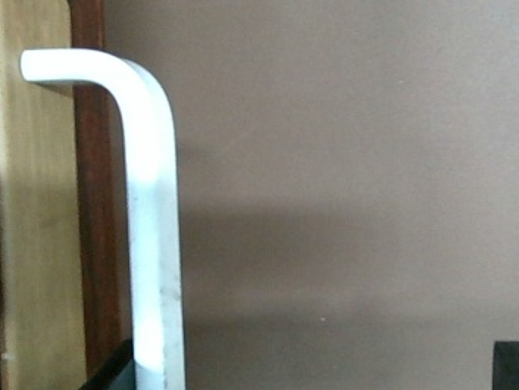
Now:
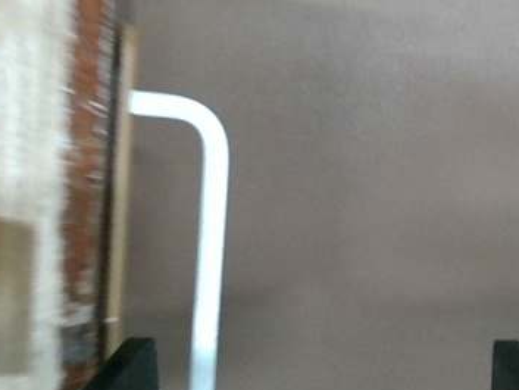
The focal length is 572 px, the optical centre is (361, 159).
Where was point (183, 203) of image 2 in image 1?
[455, 197]
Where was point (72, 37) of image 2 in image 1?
moved
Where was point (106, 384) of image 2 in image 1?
on the gripper
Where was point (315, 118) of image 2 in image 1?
out of view
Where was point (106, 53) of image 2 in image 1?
moved
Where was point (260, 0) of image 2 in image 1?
out of view
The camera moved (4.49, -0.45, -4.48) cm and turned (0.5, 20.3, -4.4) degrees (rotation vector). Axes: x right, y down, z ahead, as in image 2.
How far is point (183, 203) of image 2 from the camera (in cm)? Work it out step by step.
Match in image 1: (455, 197)
Lens distortion: small
Corrected for the turn = (455, 197) rotated by (-0.5, -20.3, 4.4) degrees = (247, 202)
Parallax in x = 247 - 183 = 64 px
Pixels from centre = 247 - 361 = -114 px
Depth = (focal length * move right - pixels from centre * move ahead) / parallax = (572 * 4.49 - (-114) * (-4.48)) / 64 = (2568.28 - 510.72) / 64 = 2057.56 / 64 = 32.1 cm
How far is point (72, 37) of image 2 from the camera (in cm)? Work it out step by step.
Match in image 1: it moved, so can't triangulate
Estimated depth ≈ 13.6 cm
